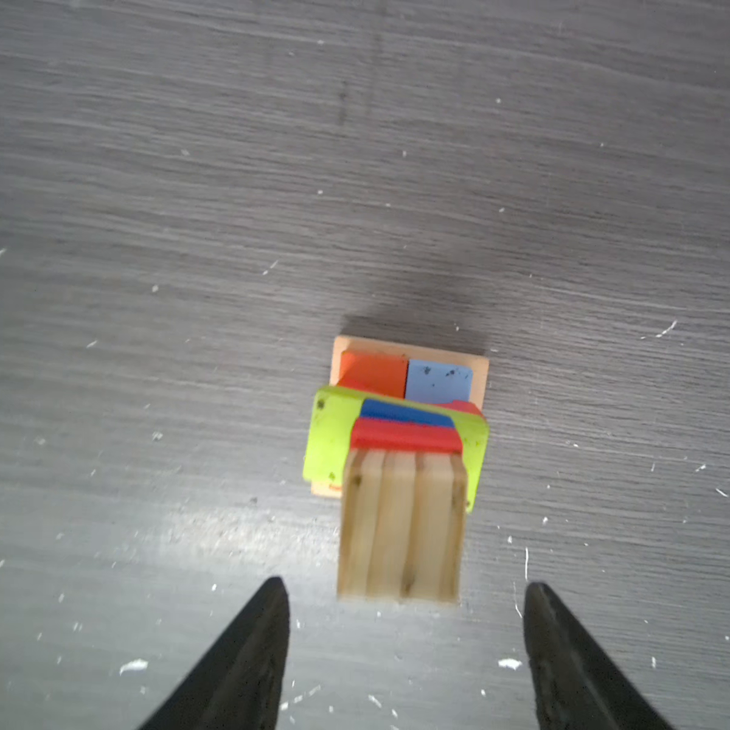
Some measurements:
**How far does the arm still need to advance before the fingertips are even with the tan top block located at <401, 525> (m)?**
0.011

